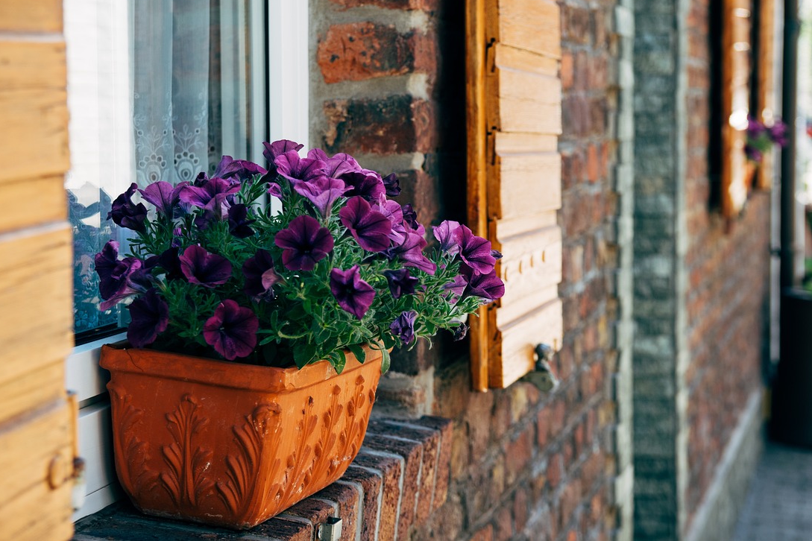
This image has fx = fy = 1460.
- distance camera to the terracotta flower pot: 1.7 m
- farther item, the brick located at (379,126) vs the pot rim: the brick
